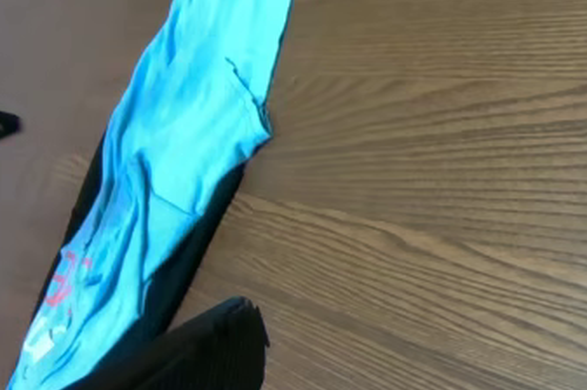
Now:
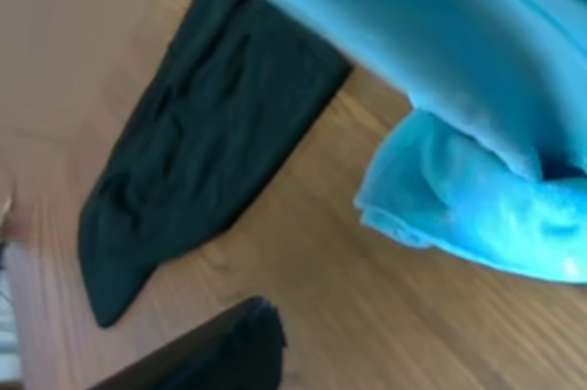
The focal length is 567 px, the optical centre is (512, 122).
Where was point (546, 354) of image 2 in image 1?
[416, 305]
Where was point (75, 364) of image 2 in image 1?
out of view
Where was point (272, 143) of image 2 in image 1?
[189, 250]
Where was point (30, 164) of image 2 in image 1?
out of view
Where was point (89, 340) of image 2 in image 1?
out of view
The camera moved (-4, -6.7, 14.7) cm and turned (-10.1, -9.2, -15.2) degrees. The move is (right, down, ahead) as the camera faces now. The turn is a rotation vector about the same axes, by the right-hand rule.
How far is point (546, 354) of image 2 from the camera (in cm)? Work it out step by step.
Match in image 1: (416, 305)
Lens distortion: small
With the camera's turn undone = (416, 305) rotated by (10.1, 9.2, 15.2) degrees = (480, 180)
Disparity in y = 180 - 354 = -174 px
Pixels from centre = 180 - 122 = 58 px
Depth = (focal length * move down - pixels from centre * move ahead) / disparity = (567 * (-6.7) - 58 * 14.7) / (-174) = (-3798.9 - 852.6) / (-174) = -4651.5 / (-174) = 26.7 cm
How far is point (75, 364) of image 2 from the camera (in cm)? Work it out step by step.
Match in image 1: out of view, so can't triangulate
Depth ≈ 52.1 cm
